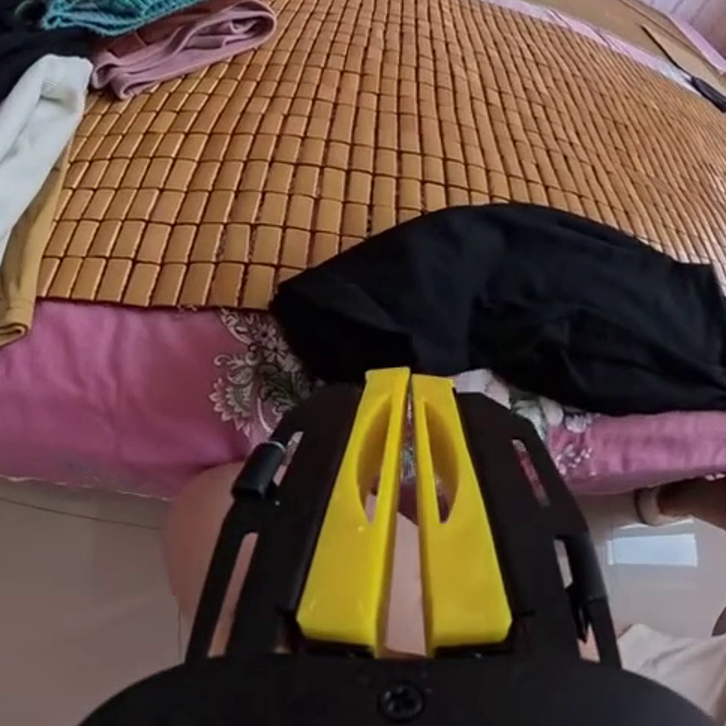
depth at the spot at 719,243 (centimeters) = 52.2
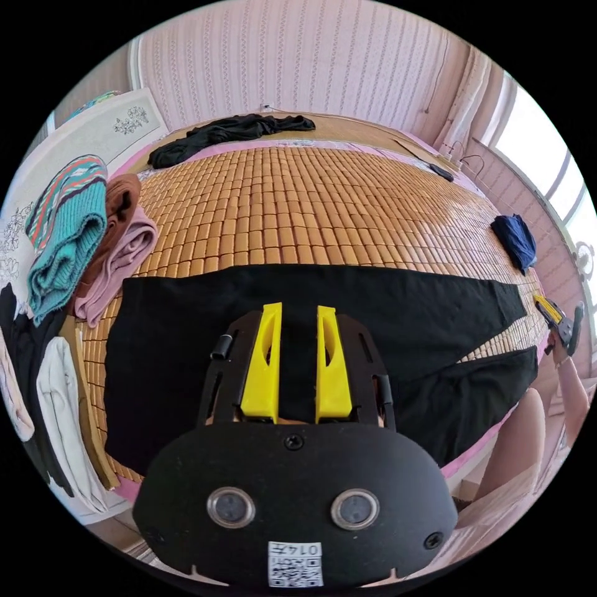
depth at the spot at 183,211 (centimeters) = 33.4
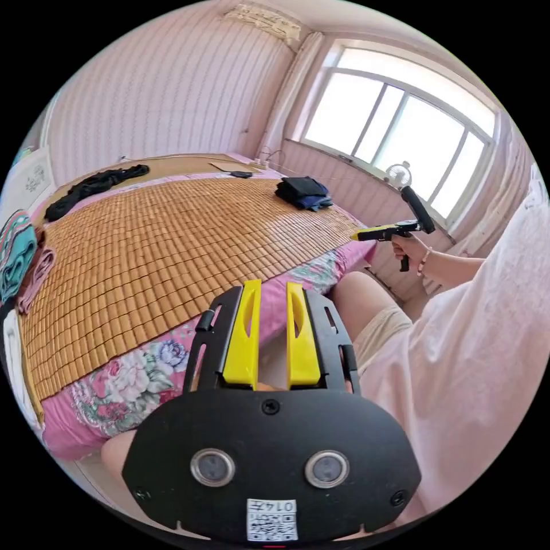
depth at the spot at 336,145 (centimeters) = 157.0
